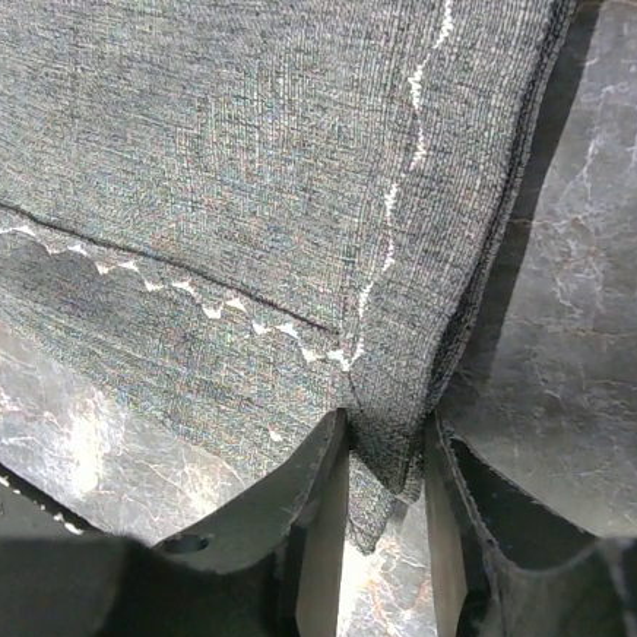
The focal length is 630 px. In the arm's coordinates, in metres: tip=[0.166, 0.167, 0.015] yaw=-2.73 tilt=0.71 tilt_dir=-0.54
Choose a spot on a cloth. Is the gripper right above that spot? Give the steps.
Cloth: pixel (200, 181)
Where the gripper would land: (386, 423)
Error right in the picture ≈ -0.053 m
Error up in the picture ≈ 0.055 m
Picture right, in the arm's axes = (cos(yaw), sin(yaw)) = (cos(-2.73), sin(-2.73)) = (-0.916, -0.400)
Picture up, in the arm's axes = (-sin(yaw), cos(yaw)) = (0.400, -0.916)
Move = error right * picture right + error up * picture up = -0.053 * (-0.916, -0.400) + 0.055 * (0.400, -0.916) = (0.071, -0.029) m
New position = tip + move = (0.166, 0.167) + (0.071, -0.029) = (0.237, 0.138) m
Length of the move = sqrt(0.071^2 + (-0.029)^2) = 0.077 m
Lined up (within 0.02 m)? 0.077 >= 0.02, so no
